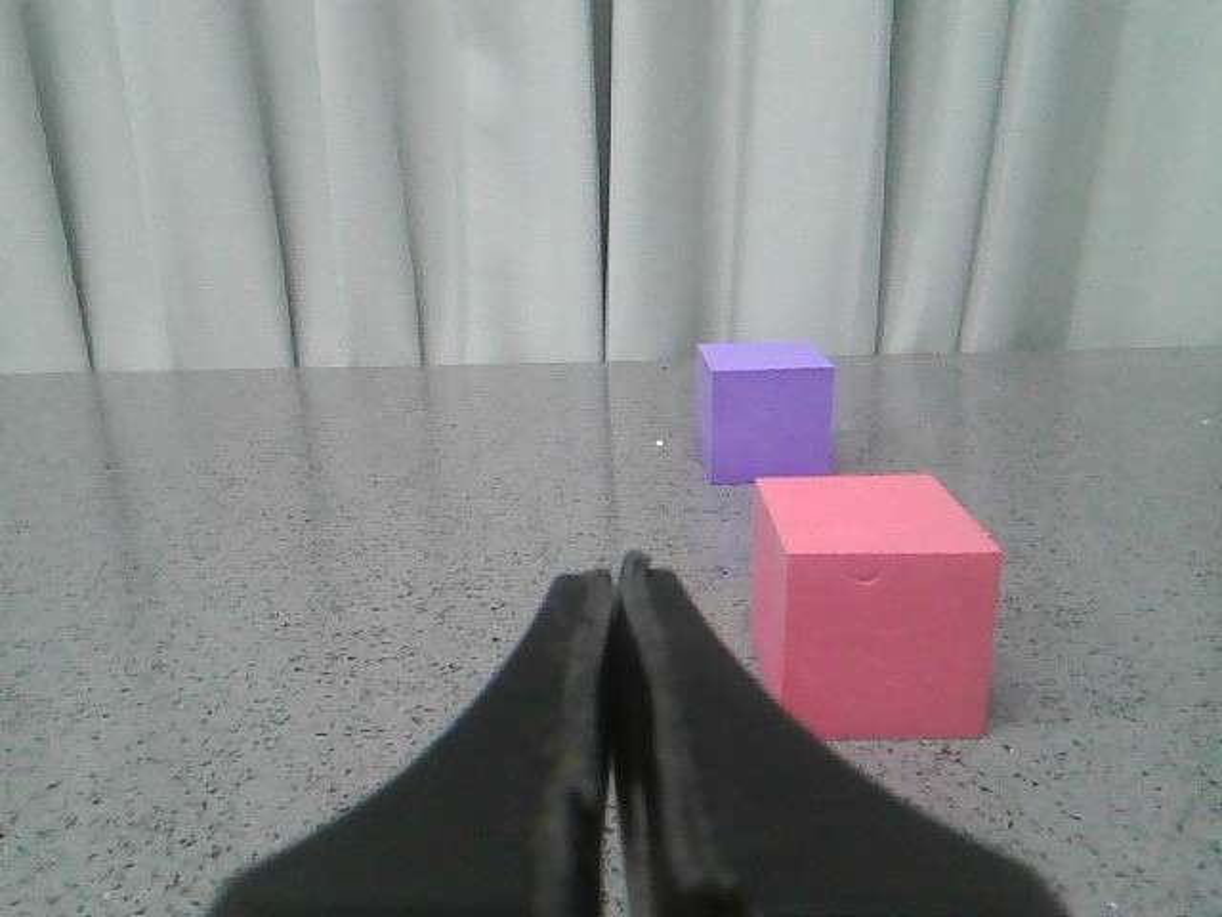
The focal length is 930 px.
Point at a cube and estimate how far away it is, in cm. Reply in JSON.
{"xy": [875, 591], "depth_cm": 26.2}
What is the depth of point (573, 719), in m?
0.081
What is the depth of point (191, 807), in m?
0.255
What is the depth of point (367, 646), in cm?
33.2
